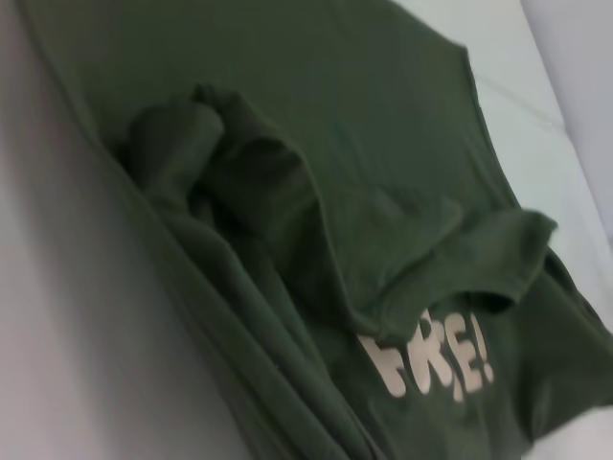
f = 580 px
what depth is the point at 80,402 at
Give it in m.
Estimated at 0.208 m.
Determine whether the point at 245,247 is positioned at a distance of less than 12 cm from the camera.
nope
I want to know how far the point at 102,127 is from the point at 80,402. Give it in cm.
That's roughly 11.5 cm.
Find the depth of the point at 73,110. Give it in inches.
Maybe 9.4 in.
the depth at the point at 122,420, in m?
That's 0.217 m.
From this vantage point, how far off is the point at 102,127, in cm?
Around 25.3 cm.
